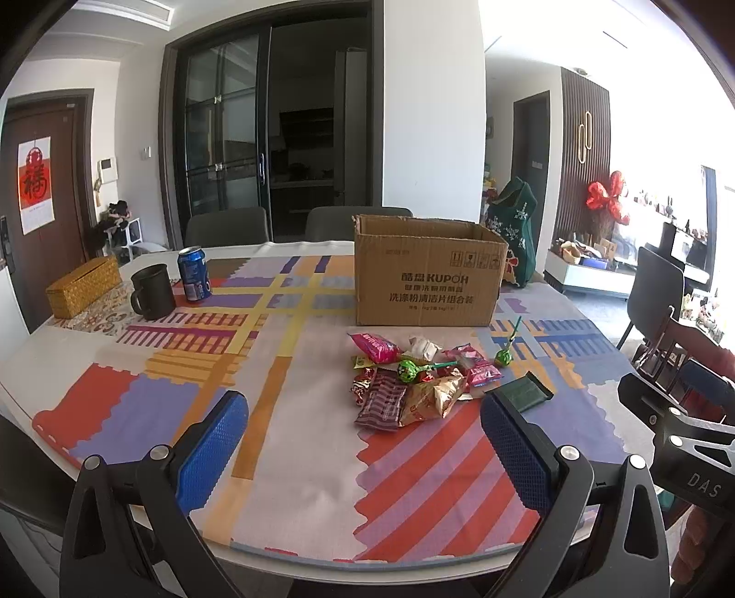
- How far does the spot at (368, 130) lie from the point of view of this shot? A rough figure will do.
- 54 inches.
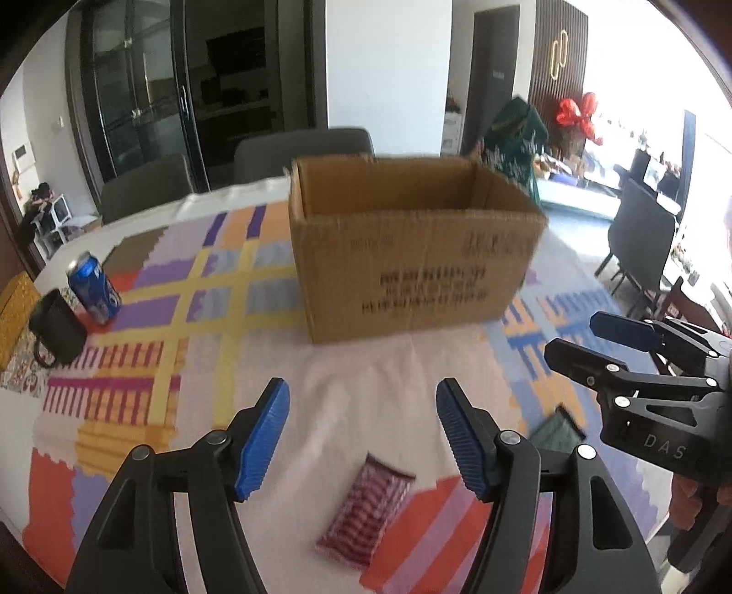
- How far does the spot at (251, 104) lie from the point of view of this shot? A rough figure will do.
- 90 inches.
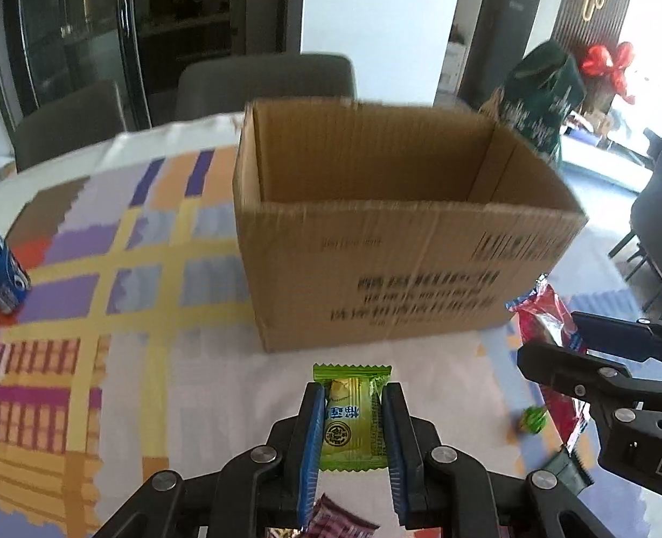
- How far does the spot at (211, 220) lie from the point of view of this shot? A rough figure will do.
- 15 inches.
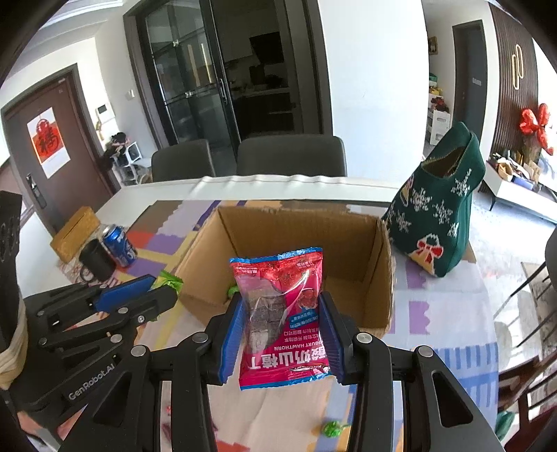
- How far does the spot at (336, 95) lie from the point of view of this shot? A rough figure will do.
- 39 inches.
